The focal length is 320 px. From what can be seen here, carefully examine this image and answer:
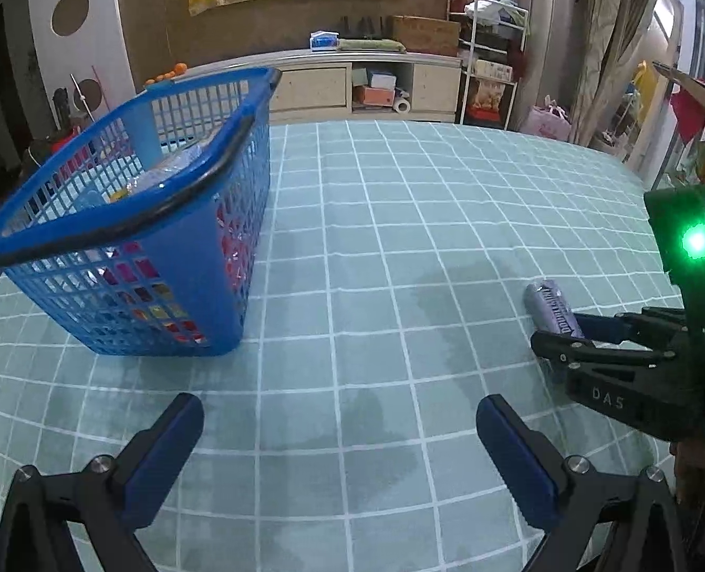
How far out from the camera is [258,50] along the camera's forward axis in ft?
4.515

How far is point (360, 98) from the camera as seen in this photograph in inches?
56.63

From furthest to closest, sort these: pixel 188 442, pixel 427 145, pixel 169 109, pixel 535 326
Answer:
1. pixel 427 145
2. pixel 169 109
3. pixel 535 326
4. pixel 188 442

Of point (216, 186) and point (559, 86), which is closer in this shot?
point (216, 186)

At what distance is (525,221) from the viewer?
0.294m

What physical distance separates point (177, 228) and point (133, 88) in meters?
2.043

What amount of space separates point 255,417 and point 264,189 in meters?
0.197

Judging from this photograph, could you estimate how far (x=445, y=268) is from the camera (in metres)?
0.244

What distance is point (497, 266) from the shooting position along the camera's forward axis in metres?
0.247

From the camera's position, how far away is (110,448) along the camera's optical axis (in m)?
0.137

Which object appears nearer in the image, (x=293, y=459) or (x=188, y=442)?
(x=188, y=442)

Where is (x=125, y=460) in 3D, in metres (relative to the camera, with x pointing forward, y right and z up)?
(0.059, -0.058, -0.045)

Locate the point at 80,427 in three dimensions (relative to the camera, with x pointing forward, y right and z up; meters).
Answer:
(0.142, -0.182, -0.094)

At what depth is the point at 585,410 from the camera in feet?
0.529

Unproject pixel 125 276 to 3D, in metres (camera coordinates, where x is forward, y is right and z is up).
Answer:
(0.120, -0.103, 0.005)

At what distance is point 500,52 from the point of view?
3.890ft

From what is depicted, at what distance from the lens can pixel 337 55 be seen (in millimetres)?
1211

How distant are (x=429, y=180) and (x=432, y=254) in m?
0.124

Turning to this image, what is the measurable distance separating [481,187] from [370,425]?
0.285 meters

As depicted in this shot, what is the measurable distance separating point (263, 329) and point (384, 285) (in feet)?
0.294

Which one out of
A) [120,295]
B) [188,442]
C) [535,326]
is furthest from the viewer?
[535,326]

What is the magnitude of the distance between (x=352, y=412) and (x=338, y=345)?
0.045 meters

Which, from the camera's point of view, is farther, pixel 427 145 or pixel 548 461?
pixel 427 145
